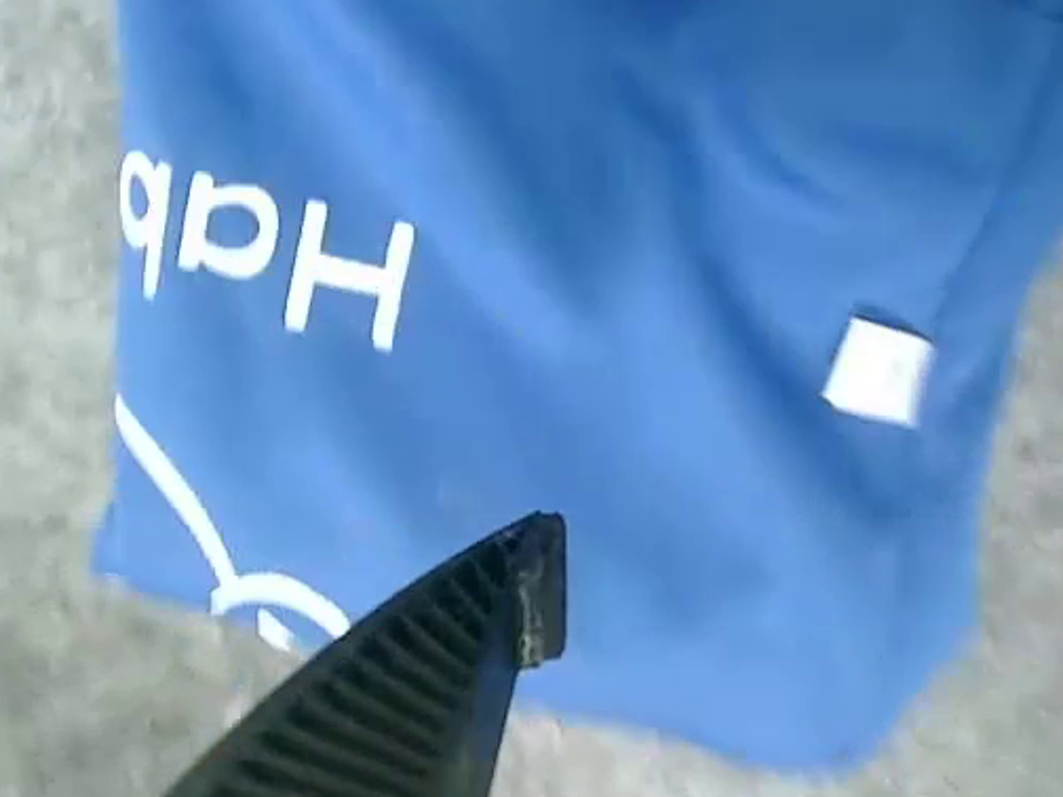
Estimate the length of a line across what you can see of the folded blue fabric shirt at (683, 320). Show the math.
True size ≈ 16.5 cm
Opposite edges: (118, 302), (1014, 331)
Apparent size = sqrt((1014 - 118)^2 + (331 - 302)^2) = 896 px
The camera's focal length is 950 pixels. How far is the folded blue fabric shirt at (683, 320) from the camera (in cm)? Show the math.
Depth = focal length * true size / apparent size = 950 * 16.5 / 896 = 17.5 cm
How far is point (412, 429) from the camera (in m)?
0.18
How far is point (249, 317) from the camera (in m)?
0.18
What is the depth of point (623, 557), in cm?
19.5
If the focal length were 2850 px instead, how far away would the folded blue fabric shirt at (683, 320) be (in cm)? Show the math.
Depth = focal length * true size / apparent size = 2850 * 16.5 / 896 = 52.5 cm
